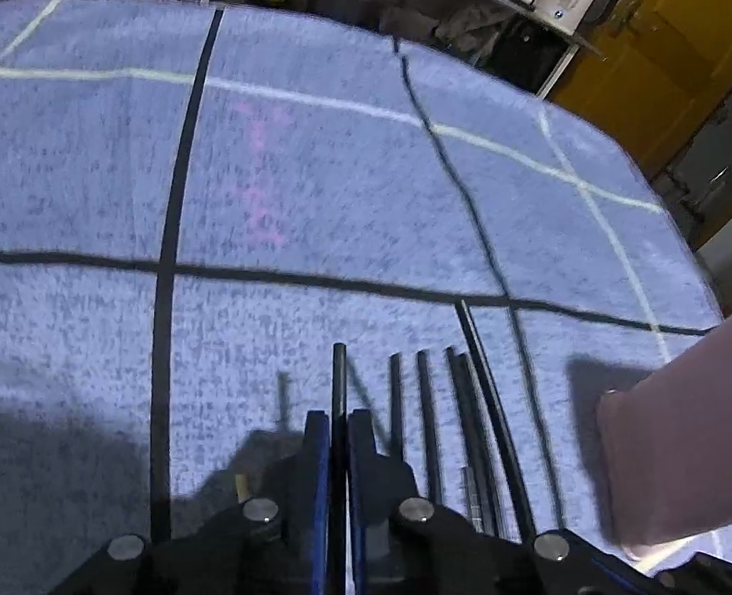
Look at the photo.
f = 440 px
Operator: How far is the blue checked cloth @ (x=58, y=192) to point (x=667, y=374) (cm)? Answer in a sentence.
Robot: The 3D distance between the blue checked cloth @ (x=58, y=192) and point (x=667, y=374) comes to 30.3 cm.
Operator: How far is point (x=204, y=302) to point (x=579, y=74) (cm)? Tell me briefly.
Robot: The 3D distance between point (x=204, y=302) and point (x=579, y=74) comes to 148.6 cm.
Operator: How far is point (x=648, y=118) to point (x=596, y=11) (cm)? Tell me briefly.
Robot: The 3D distance between point (x=648, y=118) and point (x=596, y=11) comes to 65.4 cm.
Operator: How far is point (x=562, y=332) to point (x=325, y=294) (cm)? Tell me briefly.
Robot: The 3D distance between point (x=562, y=332) and point (x=325, y=294) comes to 13.7 cm.
Operator: Depth check: is point (x=325, y=294) in front of point (x=562, y=332) from the camera's point of view?
Robot: yes
Operator: How much further from the camera does point (x=596, y=11) appear to be than the blue checked cloth @ (x=58, y=192) (cm)? Answer in a sentence.
Robot: The distance from the camera to point (x=596, y=11) minus the distance to the blue checked cloth @ (x=58, y=192) comes out to 77.2 cm.
Operator: How far does point (x=667, y=374) lie from the point of view of this shot (cm)? Tell me briefly.
Robot: Point (x=667, y=374) has a depth from the camera of 17.9 cm.
Operator: Estimate how far from the lens point (x=204, y=302) is. Report lengths in cm. Tell me briefly.
Robot: The depth of point (x=204, y=302) is 15.9 cm.
